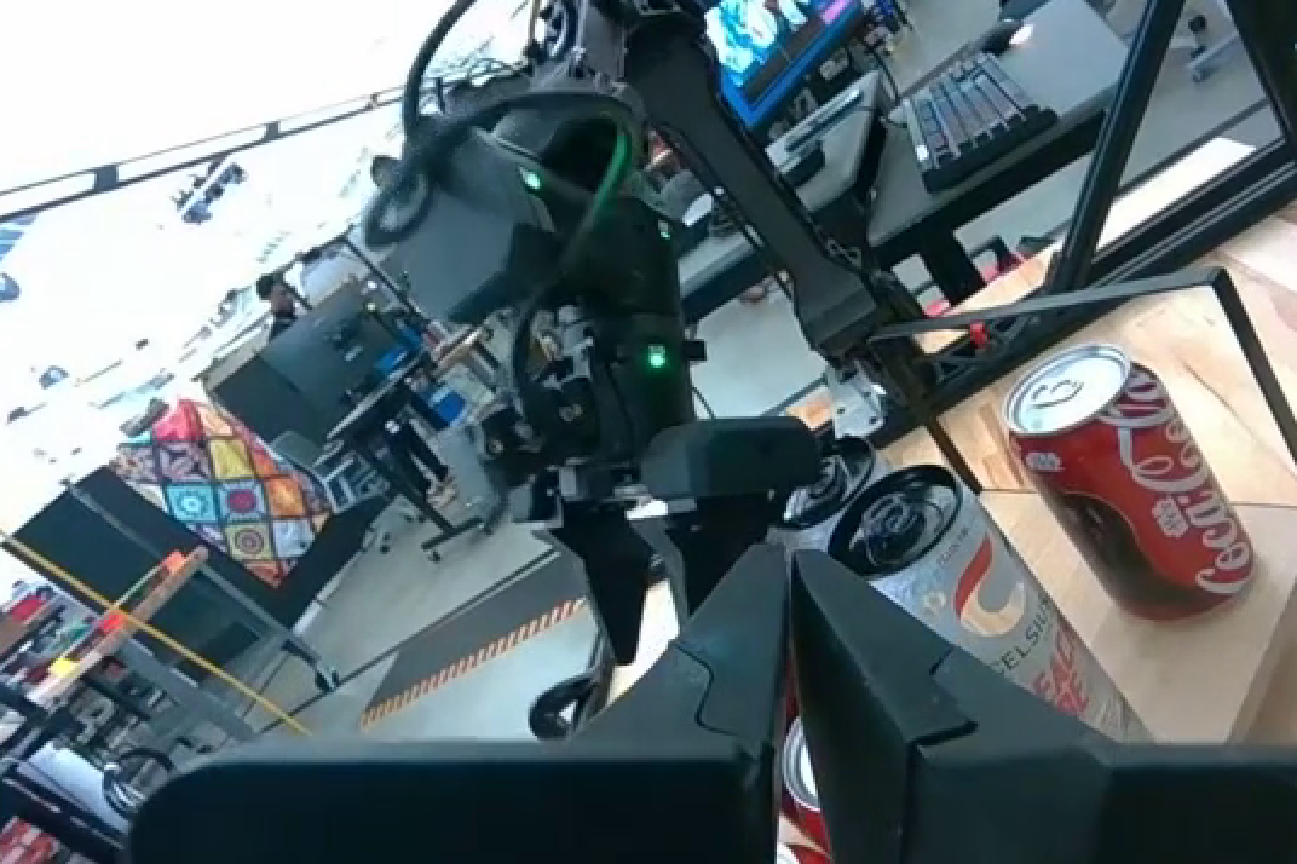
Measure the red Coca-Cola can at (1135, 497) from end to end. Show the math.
Real span ~ 13.0 cm
Edge pixels: (1051, 356), (1204, 611)
Apparent span = sqrt((1204 - 1051)**2 + (611 - 356)**2) = 297 px
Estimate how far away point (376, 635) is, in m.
4.25
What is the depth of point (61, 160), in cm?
315.5
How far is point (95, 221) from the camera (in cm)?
446.6
